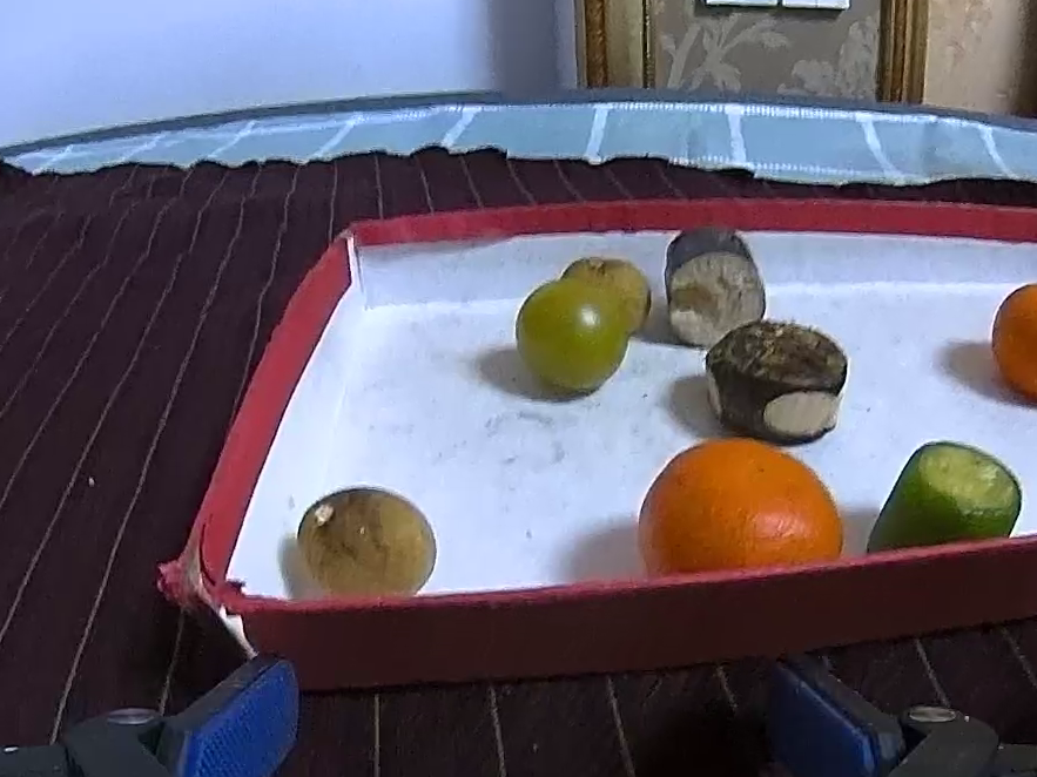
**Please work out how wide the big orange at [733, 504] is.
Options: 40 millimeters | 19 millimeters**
40 millimeters

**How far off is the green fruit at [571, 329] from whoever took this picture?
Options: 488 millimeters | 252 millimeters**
252 millimeters

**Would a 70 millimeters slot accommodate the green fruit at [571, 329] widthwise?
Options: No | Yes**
Yes

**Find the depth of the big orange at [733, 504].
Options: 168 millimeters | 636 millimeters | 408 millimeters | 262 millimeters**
168 millimeters

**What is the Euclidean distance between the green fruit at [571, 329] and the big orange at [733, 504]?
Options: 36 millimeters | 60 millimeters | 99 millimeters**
99 millimeters

